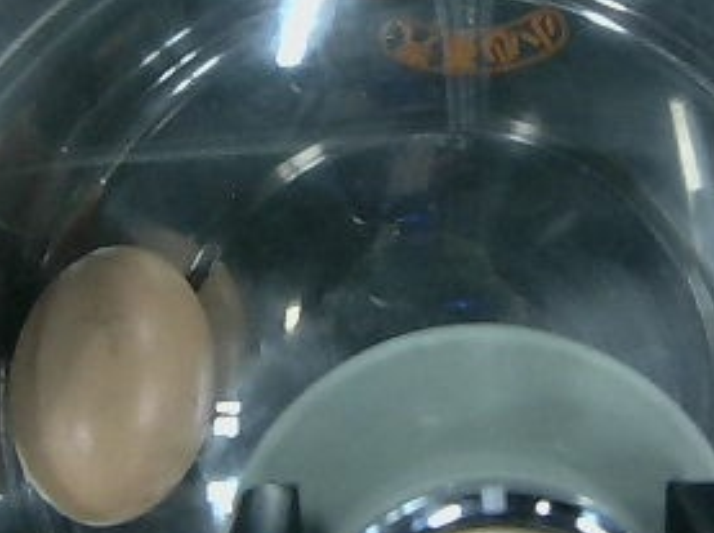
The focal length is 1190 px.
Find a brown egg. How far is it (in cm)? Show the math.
Position in the image: (114, 356)
Edges: (110, 248), (110, 523)
Size in the image = 523 - 248 = 275 px
True size: about 5.7 cm
Distance = focal length * true size / size in the image = 1190 * 5.7 / 275 = 24.7 cm
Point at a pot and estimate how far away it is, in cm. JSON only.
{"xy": [699, 196], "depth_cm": 27.1}
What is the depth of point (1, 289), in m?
0.235
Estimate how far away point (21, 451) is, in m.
0.241
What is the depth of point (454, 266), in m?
0.291
